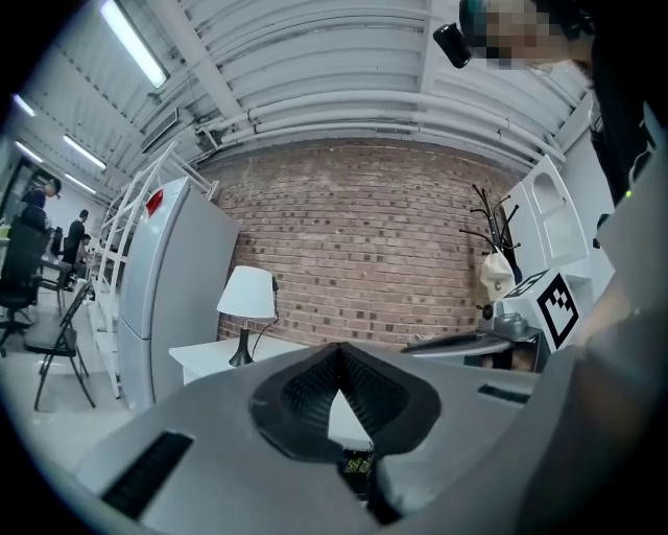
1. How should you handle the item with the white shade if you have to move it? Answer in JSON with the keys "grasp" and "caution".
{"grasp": "hold it by the dark base and keep it upright", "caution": "avoid squeezing the shade and watch out for the cord"}
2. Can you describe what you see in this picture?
Beyond my gripper is an indoor space with a brick wall, a white-shaded lamp on a white surface, a tall light-grey fridge-like cabinet, a dark coat stand, chairs and people in the background on the left, and a person with a blurred face leaning in at the upper right.
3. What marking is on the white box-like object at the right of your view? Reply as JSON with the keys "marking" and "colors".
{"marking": "a square, blocky, pixel-like marker pattern", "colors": ["black", "white"]}
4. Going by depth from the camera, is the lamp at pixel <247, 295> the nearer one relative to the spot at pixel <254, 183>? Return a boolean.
true
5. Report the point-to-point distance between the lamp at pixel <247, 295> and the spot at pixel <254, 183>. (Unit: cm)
130.5
